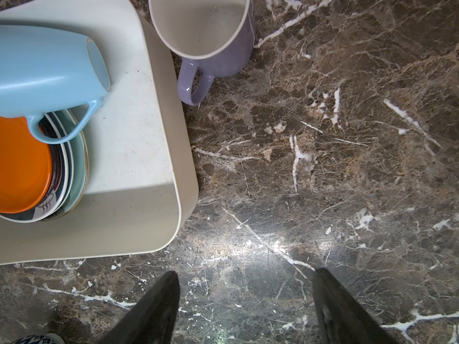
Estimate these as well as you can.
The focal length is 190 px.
In the wrist-mounted camera's frame, is an up or a down shift needed to point at the lavender mug at (205,30)?
up
How far forward is the mint-green plate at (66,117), measured from the fingertips along where the gripper points? (Unit: cm) Just the number.
20.2
Is the blue mug at (39,70) located at the right of the gripper, in this picture? Return a boolean.
false
If you want to line up with the lavender mug at (205,30), is it a left or a right move?
left
